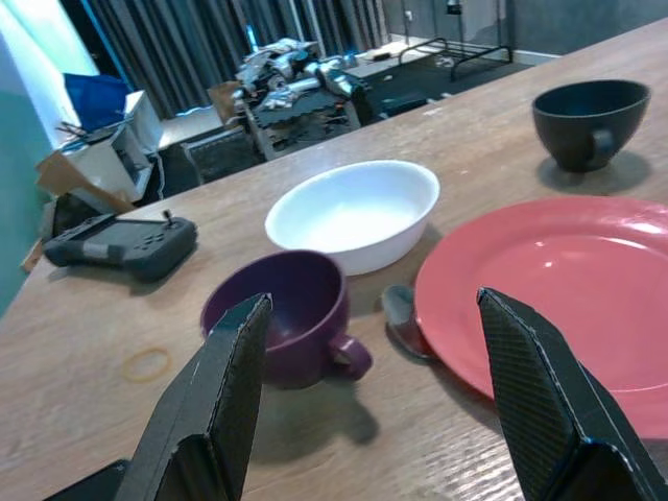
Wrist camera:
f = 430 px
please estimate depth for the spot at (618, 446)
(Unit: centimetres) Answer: 6.2 centimetres.
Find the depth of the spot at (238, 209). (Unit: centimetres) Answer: 56.4 centimetres.
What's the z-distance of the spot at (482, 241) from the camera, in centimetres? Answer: 34.3 centimetres.
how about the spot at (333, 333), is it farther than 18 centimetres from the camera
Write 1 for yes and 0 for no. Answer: 1
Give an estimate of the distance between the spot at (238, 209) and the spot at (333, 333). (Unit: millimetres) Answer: 358 millimetres.
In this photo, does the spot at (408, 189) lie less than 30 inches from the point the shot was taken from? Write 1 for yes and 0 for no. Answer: 1
